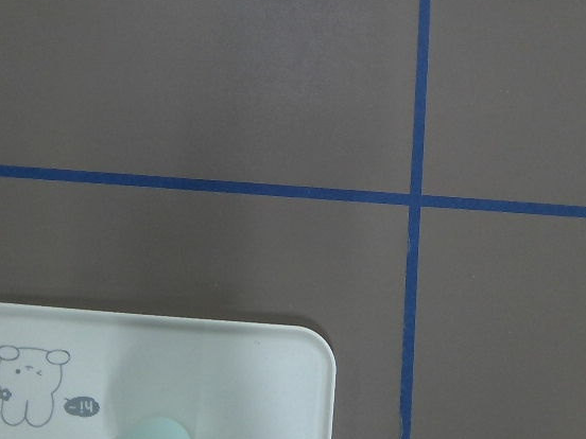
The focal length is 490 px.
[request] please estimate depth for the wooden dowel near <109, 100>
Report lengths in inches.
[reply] This image doesn't seem to have a wooden dowel in it.
